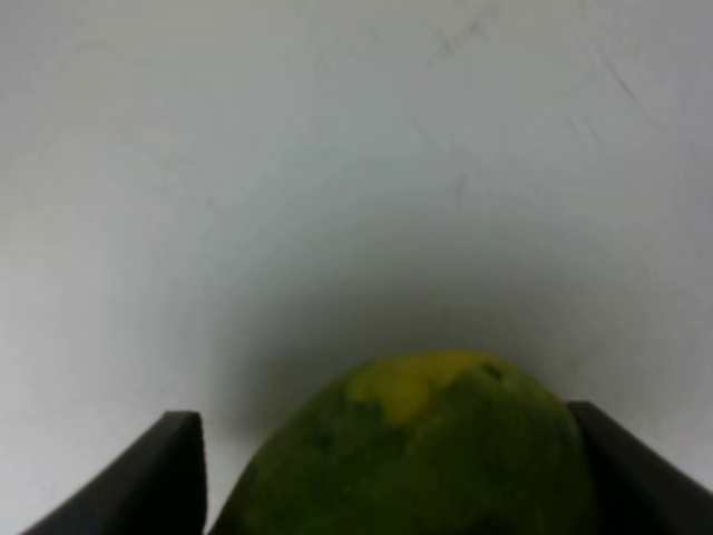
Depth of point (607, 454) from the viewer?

10.7 cm

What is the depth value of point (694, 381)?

13.0 cm

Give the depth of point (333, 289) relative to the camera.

13.1 cm

